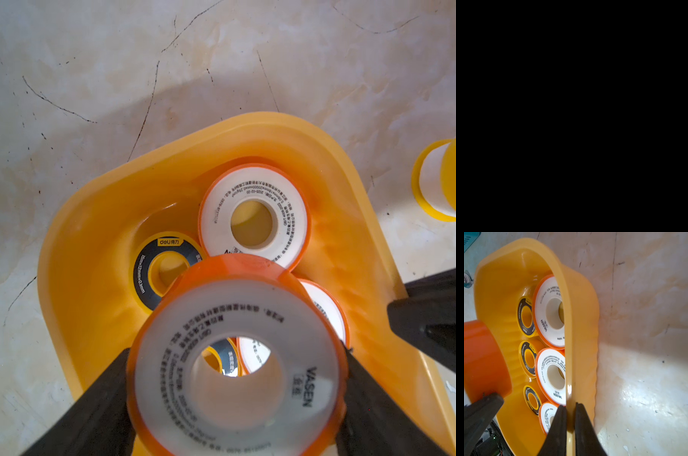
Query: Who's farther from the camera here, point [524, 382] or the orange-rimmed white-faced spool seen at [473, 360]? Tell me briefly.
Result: The more distant is point [524, 382].
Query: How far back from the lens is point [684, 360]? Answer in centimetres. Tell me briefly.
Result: 9.8 centimeters from the camera.
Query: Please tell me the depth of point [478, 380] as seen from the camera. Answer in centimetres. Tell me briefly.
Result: Depth: 8.7 centimeters.
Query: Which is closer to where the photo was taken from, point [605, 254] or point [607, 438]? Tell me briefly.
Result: Point [605, 254] is closer.
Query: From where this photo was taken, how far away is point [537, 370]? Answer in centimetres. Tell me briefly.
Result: Close to 17.1 centimeters.
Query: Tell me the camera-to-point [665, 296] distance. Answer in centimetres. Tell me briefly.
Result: Looks like 9.6 centimeters.
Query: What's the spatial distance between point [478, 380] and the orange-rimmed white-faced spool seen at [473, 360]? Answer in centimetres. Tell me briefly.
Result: Just about 1.4 centimeters.
